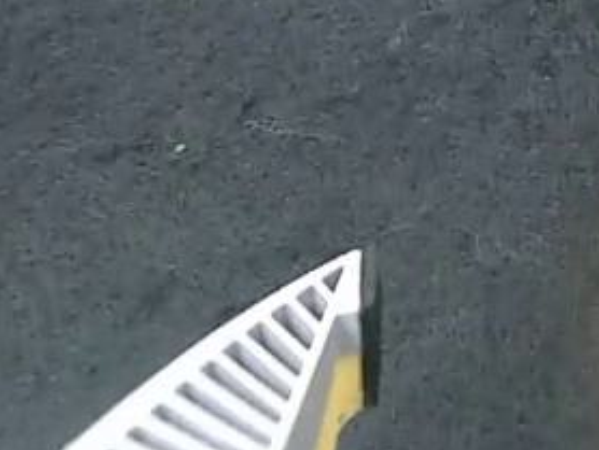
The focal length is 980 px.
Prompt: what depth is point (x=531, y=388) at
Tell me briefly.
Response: Close to 0.190 metres.

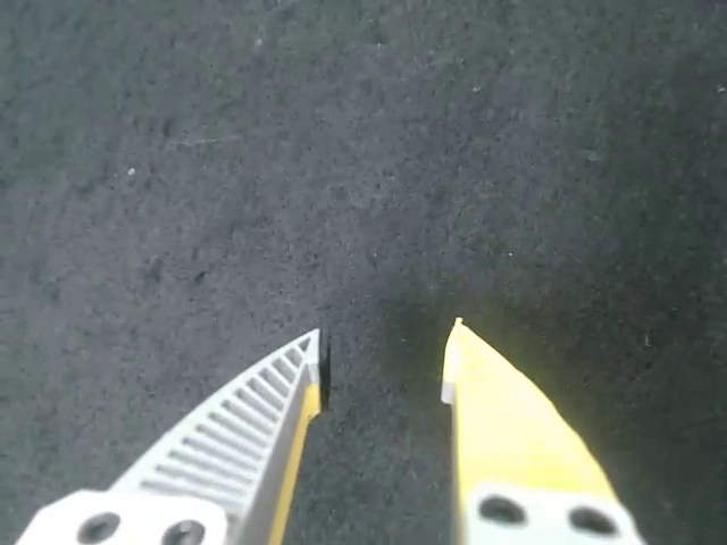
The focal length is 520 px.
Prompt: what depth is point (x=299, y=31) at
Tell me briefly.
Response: Close to 0.146 metres.

